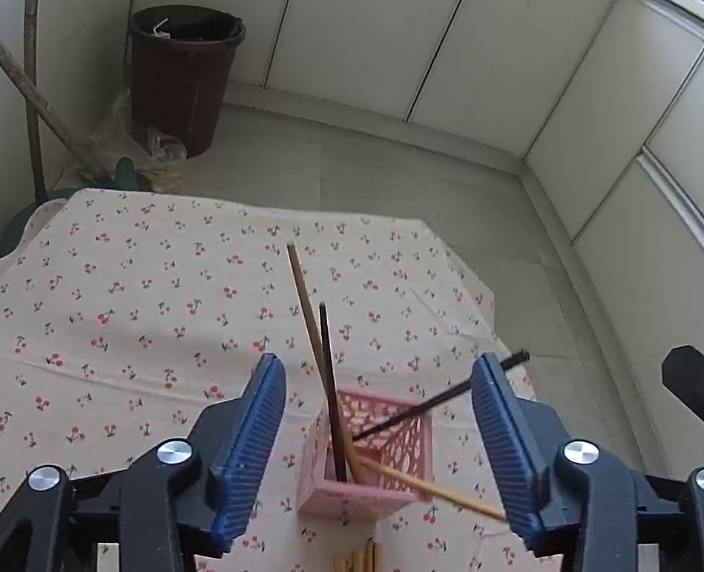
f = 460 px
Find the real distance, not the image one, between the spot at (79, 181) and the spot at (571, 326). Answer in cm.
111.6 cm
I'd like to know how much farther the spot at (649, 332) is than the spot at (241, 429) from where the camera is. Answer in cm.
69.6 cm
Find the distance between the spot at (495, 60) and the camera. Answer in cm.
106.3 cm
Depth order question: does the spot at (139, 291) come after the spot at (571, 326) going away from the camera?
no
